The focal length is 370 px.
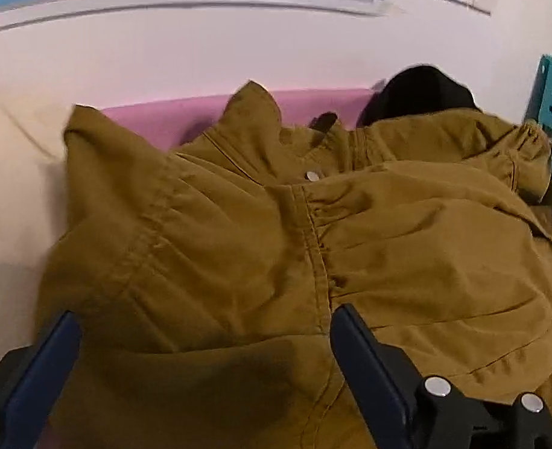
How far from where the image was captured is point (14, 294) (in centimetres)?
13.5

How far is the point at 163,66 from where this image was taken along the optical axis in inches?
12.40

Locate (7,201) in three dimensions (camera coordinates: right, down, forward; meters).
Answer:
(-0.142, -0.012, 0.161)

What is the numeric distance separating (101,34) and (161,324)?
0.849 feet

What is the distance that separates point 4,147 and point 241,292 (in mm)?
181

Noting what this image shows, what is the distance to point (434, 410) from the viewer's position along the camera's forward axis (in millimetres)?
70

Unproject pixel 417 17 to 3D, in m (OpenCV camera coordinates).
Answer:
(0.207, -0.274, 0.425)

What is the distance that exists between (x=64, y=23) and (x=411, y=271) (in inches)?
12.47

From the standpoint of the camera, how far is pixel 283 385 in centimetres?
13.8

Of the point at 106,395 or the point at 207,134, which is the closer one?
the point at 106,395

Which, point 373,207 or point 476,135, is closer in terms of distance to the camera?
point 373,207

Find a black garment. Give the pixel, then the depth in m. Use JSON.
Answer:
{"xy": [419, 94], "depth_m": 0.400}

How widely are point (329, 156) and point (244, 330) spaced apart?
23.3 centimetres

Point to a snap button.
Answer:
[312,175]

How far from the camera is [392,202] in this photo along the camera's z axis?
0.722 feet

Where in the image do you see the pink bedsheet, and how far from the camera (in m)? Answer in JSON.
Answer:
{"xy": [154, 115], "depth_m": 0.326}

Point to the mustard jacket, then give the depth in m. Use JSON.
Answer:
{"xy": [353, 281], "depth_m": 0.192}

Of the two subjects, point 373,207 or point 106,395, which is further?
point 373,207

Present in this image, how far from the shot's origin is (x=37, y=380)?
70 mm

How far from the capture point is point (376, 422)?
0.265 ft

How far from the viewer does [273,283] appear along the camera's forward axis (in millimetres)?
184
